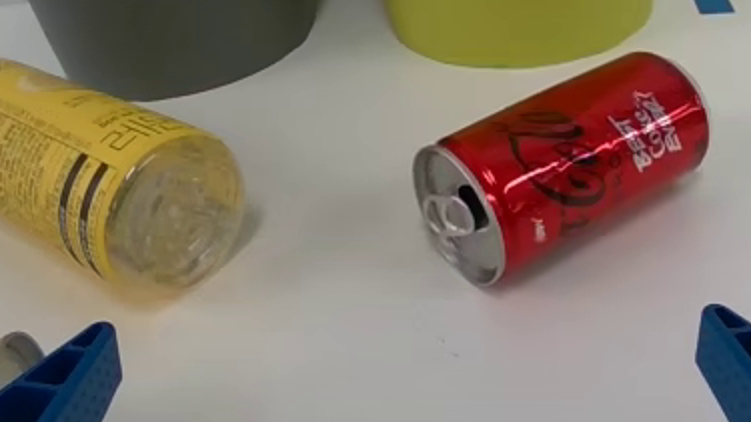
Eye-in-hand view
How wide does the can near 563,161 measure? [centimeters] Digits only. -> 5.0
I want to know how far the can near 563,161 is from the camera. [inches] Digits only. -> 10.4
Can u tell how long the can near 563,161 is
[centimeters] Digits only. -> 11.2
